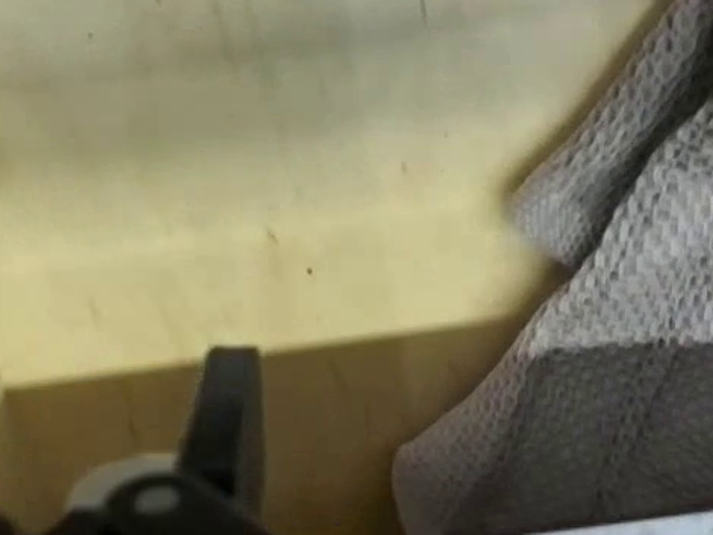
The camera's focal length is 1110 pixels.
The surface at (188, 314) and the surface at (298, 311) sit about 1.4 inches from each other.
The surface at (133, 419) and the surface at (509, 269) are 5.6 inches apart.
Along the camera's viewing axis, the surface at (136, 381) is 15.1 inches out.
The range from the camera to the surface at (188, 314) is 14.5 inches.
